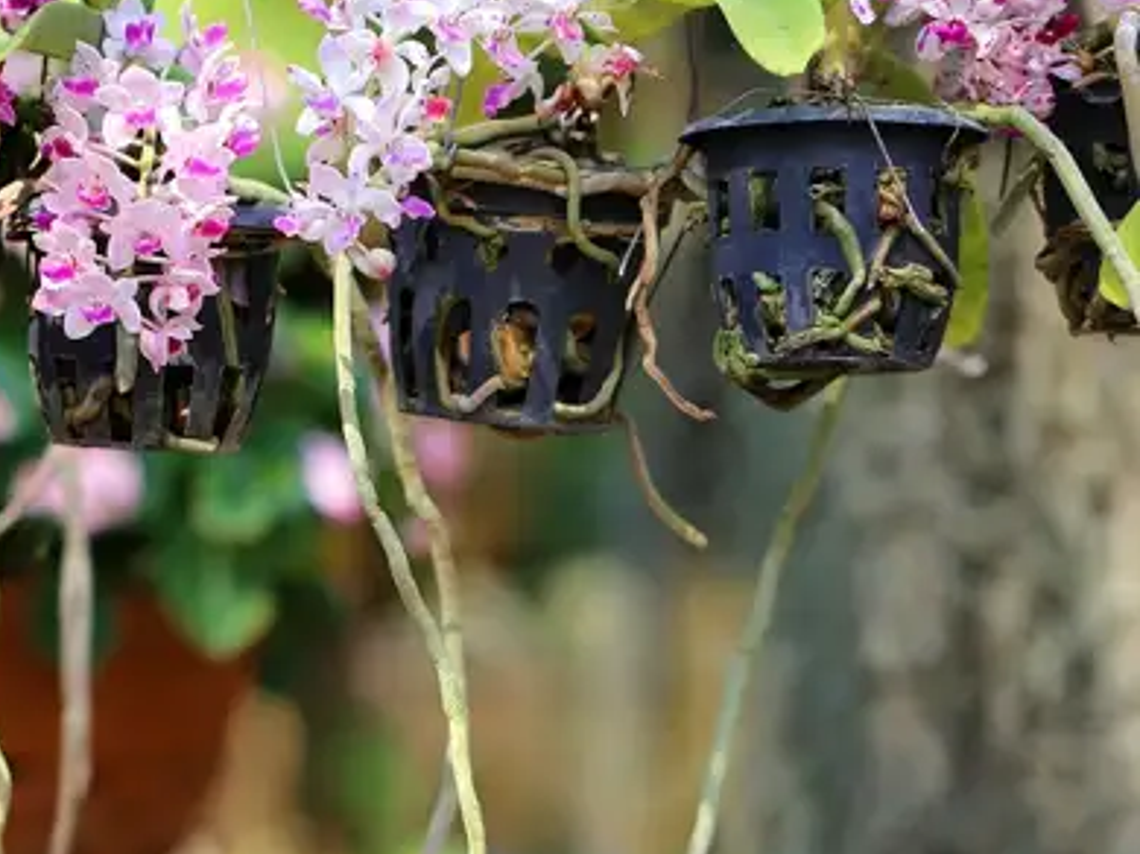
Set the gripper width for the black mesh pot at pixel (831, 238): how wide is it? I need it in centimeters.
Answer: Somewhere near 8.7 cm.
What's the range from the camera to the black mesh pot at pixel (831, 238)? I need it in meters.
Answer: 1.369 m or so.
